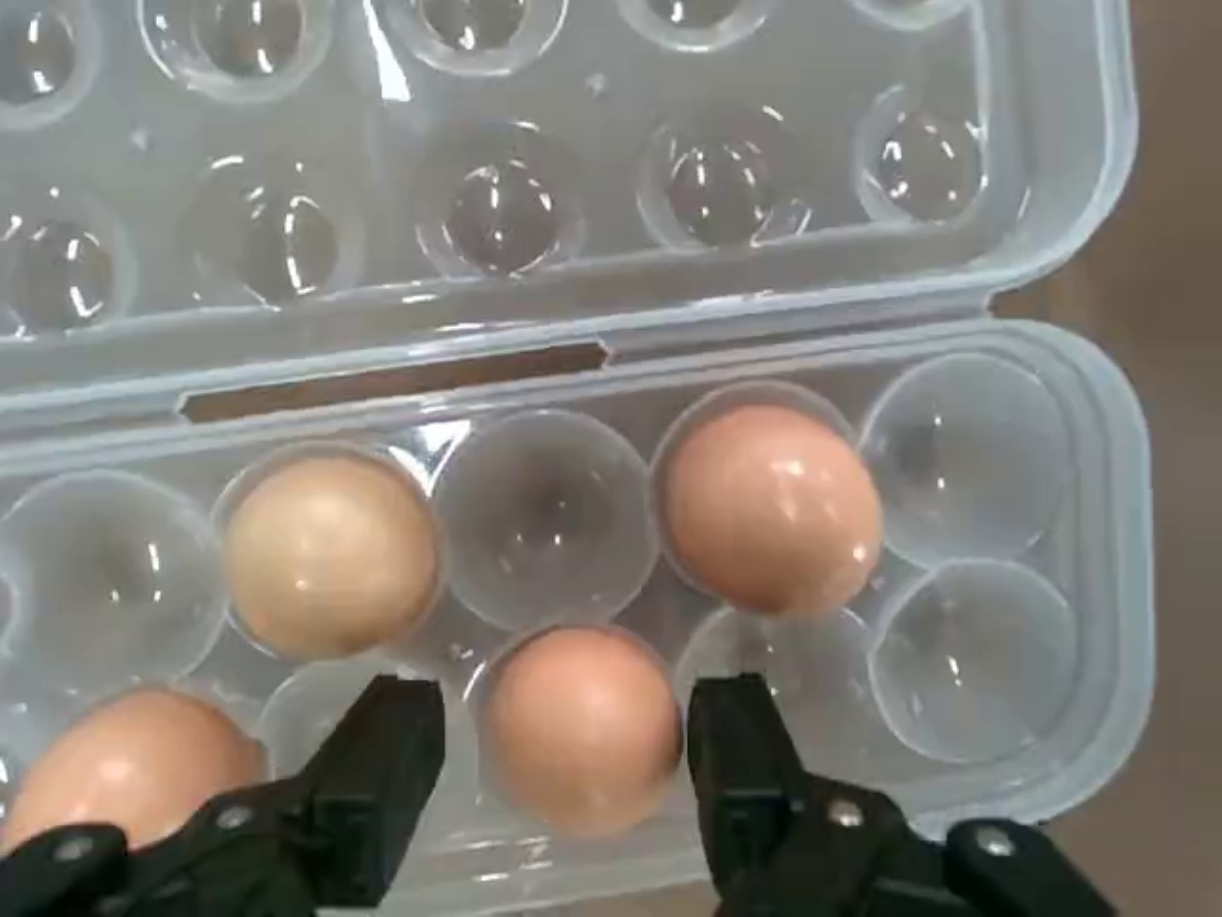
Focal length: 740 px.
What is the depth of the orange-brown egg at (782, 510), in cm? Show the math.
Real size: about 4.4 cm
Opposite edges: (663, 510), (881, 510)
Size in pixels = 881 - 663 = 218 px
Depth = focal length * real size / size in pixels = 740 * 4.4 / 218 = 14.9 cm
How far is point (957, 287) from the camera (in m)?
0.149
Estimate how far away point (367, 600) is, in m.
0.145
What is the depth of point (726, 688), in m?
0.127
